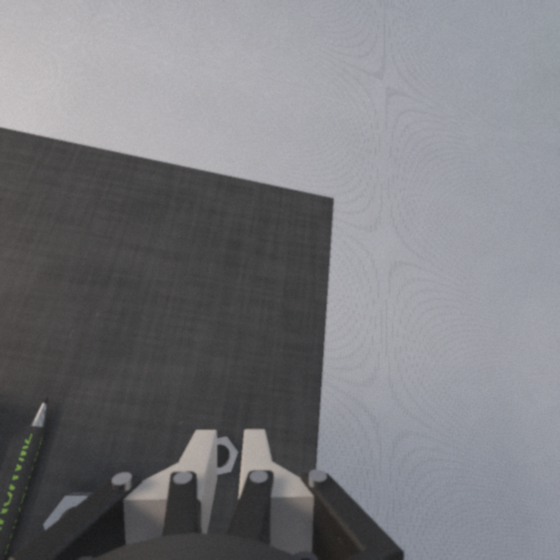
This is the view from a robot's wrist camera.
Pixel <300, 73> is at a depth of 1.52 m.
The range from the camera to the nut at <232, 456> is 0.22 m.
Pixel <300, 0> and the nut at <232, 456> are 2.04 m apart.
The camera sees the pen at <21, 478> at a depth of 0.20 m.
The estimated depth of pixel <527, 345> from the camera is 1.23 m.
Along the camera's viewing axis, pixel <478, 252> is 1.34 m out.
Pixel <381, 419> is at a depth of 1.05 m.
